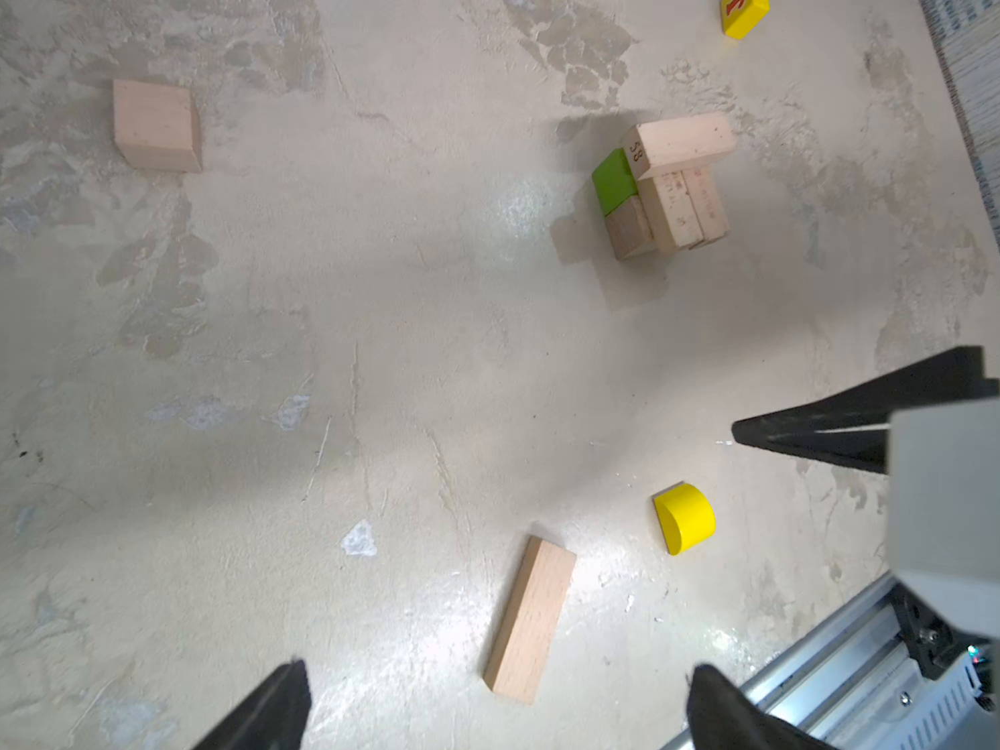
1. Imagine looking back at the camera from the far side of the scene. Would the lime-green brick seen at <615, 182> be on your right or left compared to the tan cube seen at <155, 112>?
left
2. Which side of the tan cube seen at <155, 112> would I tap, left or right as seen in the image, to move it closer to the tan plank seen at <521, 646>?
left
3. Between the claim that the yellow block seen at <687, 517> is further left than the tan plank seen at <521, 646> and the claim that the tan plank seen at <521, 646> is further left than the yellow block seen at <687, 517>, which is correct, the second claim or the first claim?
the second claim
